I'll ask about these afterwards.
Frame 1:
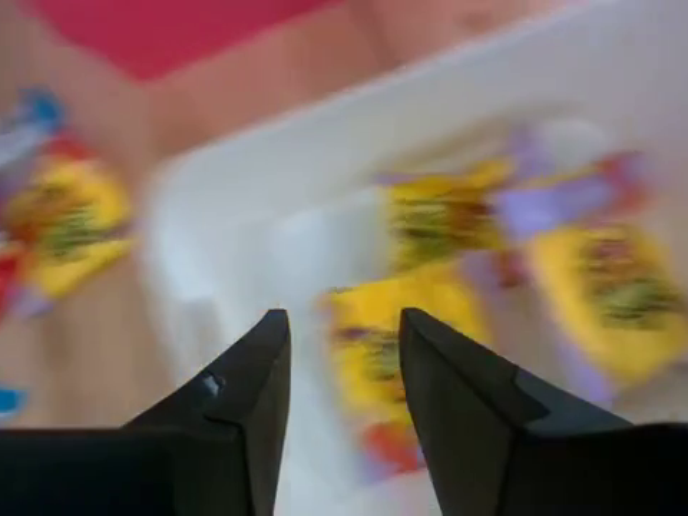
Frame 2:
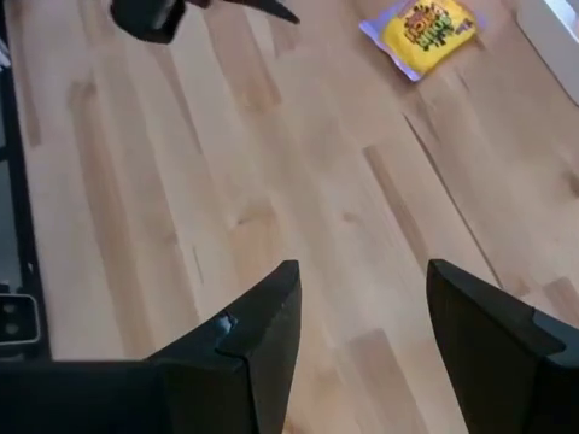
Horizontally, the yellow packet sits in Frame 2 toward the right.
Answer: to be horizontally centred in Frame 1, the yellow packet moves right.
